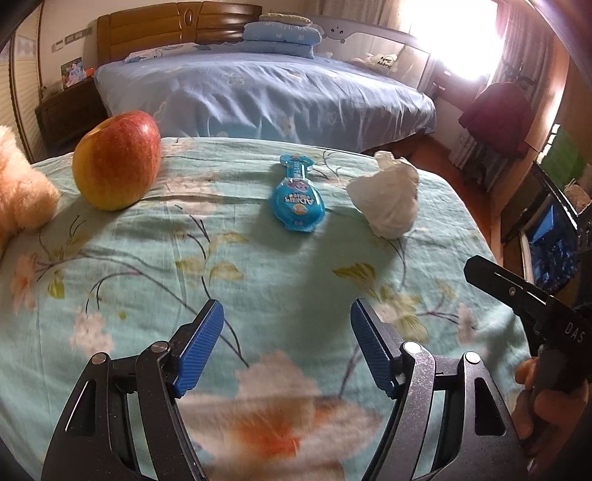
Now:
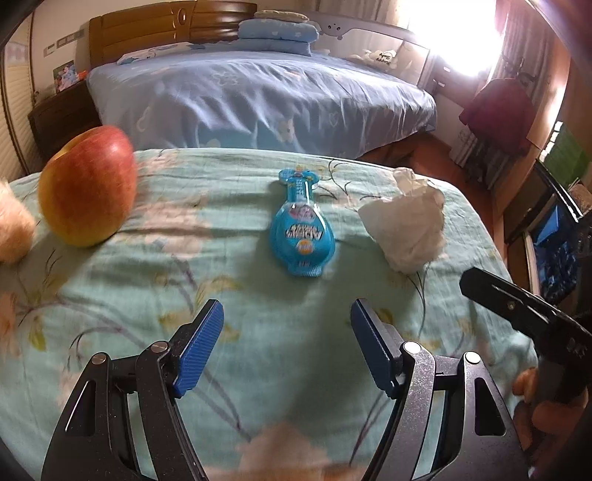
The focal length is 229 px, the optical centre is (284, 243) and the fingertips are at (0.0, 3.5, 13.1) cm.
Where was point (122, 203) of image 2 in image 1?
[149, 173]
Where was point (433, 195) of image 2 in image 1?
[406, 170]
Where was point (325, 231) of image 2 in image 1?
[317, 199]
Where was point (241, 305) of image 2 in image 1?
[246, 253]
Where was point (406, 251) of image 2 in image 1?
[385, 216]
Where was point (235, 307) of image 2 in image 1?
[241, 254]
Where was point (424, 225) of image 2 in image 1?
[397, 193]
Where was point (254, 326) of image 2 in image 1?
[256, 269]
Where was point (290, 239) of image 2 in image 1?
[288, 203]
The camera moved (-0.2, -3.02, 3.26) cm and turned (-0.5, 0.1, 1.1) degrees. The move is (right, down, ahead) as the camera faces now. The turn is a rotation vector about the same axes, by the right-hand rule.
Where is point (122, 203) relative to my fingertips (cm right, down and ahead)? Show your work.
In image 1: (149, 173)
Lens distortion: too large to triangulate
Depth ≈ 12.8 cm
Right of the camera ≈ -11.3 cm
Down from the camera ≈ -2.7 cm
Offset = (right, down, depth) - fingertips = (-11.3, -2.7, 12.8) - (0.0, 3.5, 13.1) = (-11.3, -6.2, -0.3) cm
Between the fingers? no
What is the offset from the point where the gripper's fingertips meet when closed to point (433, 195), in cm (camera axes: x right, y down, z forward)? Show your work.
In image 1: (406, 170)
Lens distortion: too large to triangulate
Depth ≈ 12.5 cm
Right of the camera ≈ 9.8 cm
Down from the camera ≈ -3.1 cm
Offset = (right, down, depth) - fingertips = (9.8, -3.1, 12.5) - (0.0, 3.5, 13.1) = (9.8, -6.6, -0.6) cm
Between the fingers? no
